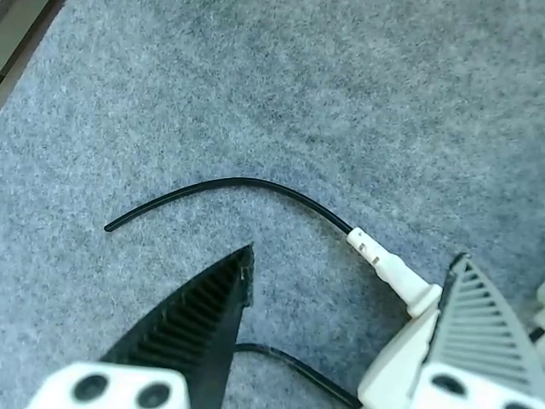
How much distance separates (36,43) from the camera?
21.6 centimetres

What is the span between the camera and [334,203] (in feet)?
0.55

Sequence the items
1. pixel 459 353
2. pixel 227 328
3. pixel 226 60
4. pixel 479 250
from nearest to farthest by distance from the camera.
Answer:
pixel 459 353 < pixel 227 328 < pixel 479 250 < pixel 226 60

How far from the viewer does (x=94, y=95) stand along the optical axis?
202 millimetres

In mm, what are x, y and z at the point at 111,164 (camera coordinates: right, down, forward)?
(-82, -21, 196)

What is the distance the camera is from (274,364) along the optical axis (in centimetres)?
16.9

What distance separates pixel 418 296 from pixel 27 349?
0.644 ft

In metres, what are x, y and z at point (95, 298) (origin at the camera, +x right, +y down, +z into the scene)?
(-0.089, 0.047, 0.194)

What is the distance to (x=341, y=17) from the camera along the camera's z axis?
17.2 cm

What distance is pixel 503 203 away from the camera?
0.15 m

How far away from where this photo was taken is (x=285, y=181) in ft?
0.57

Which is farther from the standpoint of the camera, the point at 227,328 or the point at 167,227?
the point at 167,227

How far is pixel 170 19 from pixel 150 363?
0.17 meters

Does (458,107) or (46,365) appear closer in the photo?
(458,107)

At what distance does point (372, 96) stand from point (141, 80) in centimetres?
11.4

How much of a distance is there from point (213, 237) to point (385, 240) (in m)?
0.08

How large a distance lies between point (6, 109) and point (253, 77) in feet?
0.47

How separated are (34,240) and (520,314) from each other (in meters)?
0.23

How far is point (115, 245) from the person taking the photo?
0.634 feet

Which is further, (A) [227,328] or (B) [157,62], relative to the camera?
(B) [157,62]

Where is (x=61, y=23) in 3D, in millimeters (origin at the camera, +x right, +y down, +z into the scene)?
(-115, -100, 211)

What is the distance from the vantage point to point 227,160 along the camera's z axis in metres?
0.18

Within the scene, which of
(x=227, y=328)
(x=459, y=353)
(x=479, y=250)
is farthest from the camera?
(x=479, y=250)
